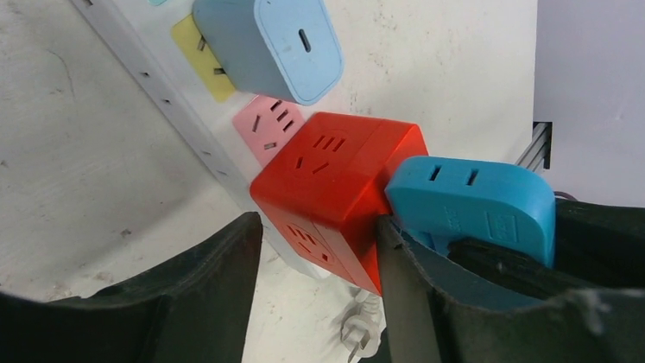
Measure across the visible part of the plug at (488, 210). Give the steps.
Actual size ≈ 5.3 cm
Edges: (389, 200), (554, 217)
Size in pixels = √((554 - 389)² + (217 - 200)²) = 166 px
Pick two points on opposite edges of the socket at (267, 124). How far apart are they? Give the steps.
Actual size ≈ 2.7 cm
Edges: (247, 104), (286, 143)
Size in pixels = √((286 - 247)² + (143 - 104)²) = 55 px
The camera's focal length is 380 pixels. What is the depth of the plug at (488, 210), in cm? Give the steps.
Depth = focal length · actual size / size in pixels = 380 · 5.3 / 166 = 12.1 cm
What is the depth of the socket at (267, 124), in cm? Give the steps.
Depth = focal length · actual size / size in pixels = 380 · 2.7 / 55 = 18.7 cm
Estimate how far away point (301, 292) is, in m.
0.260
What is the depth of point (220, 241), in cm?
10.8
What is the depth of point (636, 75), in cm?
53.3
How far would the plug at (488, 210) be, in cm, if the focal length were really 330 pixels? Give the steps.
Depth = focal length · actual size / size in pixels = 330 · 5.3 / 166 = 10.5 cm
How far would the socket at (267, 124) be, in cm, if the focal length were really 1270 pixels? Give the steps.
Depth = focal length · actual size / size in pixels = 1270 · 2.7 / 55 = 62.3 cm
